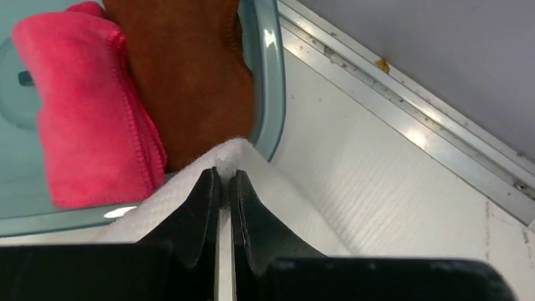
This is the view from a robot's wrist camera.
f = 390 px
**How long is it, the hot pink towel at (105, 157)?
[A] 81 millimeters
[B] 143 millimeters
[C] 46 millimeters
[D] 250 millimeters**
B

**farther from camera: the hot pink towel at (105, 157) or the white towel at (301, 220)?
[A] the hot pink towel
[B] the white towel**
B

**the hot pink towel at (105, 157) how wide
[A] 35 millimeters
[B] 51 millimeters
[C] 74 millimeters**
C

